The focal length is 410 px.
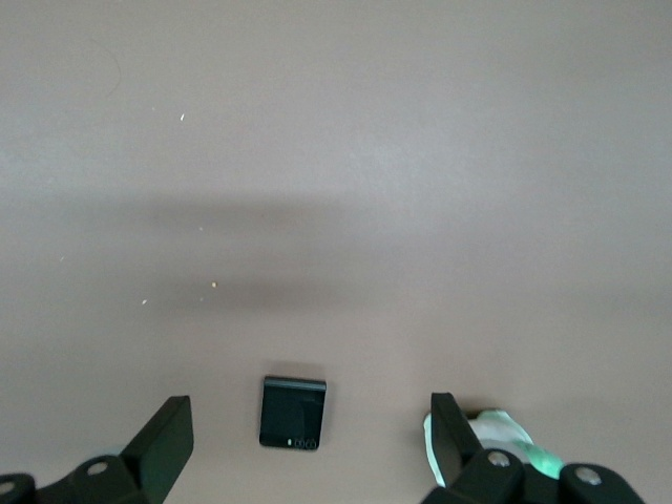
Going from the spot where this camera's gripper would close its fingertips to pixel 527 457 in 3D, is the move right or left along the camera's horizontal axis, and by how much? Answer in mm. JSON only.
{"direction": "right", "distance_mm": 172}

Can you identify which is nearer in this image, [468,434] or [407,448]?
[468,434]

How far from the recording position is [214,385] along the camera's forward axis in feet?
1.543

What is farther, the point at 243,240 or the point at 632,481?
the point at 632,481

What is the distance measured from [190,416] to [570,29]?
0.496 meters

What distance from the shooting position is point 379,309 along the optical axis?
0.462 meters

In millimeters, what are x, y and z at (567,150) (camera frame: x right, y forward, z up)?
(249, 439, 112)

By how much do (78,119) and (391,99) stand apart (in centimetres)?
32.7

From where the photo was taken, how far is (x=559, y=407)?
19.19 inches

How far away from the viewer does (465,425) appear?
4.83 inches

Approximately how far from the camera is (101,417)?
471mm

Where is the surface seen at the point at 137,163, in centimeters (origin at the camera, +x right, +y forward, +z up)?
(-21.3, 42.7, 9.6)

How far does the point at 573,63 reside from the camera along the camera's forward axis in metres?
0.424

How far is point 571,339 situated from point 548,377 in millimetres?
53

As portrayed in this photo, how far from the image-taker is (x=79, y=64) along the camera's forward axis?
1.349 ft

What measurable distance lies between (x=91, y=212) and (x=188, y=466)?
317 mm

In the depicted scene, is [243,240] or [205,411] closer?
[243,240]

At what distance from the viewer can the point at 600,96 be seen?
1.412 feet

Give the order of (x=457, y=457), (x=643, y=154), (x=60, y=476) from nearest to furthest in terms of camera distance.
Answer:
(x=457, y=457)
(x=643, y=154)
(x=60, y=476)

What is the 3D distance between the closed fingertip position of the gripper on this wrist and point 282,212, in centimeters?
30.0

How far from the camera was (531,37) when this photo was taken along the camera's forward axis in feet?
1.374

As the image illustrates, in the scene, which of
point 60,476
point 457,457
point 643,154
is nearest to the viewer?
point 457,457

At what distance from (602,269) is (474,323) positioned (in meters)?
0.159

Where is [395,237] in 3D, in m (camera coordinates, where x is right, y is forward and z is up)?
(0.062, 0.449, 0.017)

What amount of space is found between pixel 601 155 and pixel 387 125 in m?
0.237

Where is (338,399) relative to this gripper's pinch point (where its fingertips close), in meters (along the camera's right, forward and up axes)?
(0.011, 0.315, -0.112)

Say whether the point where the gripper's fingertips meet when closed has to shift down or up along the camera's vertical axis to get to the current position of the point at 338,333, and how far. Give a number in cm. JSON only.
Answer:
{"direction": "down", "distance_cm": 3.1}
